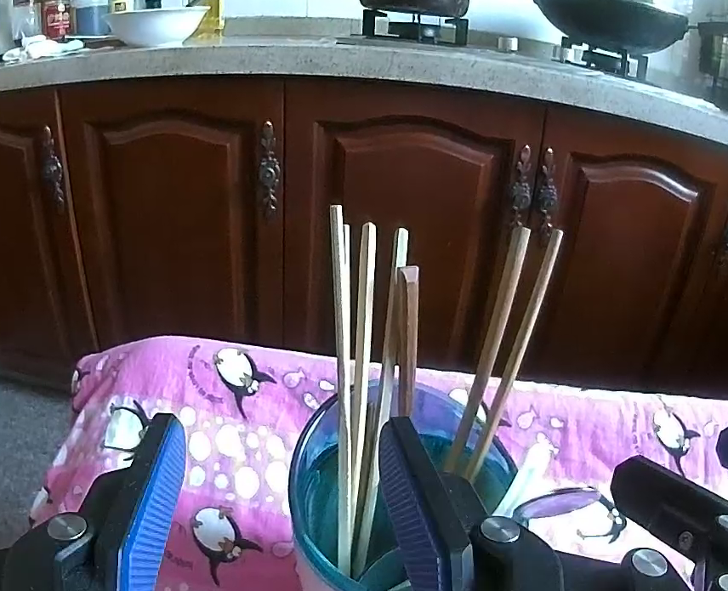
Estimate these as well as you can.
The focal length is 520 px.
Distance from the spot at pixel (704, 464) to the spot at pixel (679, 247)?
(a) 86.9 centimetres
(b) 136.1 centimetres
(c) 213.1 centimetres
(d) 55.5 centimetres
(d)

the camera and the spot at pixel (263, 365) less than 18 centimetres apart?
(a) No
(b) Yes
(a)

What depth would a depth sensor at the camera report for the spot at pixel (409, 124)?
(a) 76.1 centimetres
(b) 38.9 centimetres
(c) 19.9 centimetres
(a)

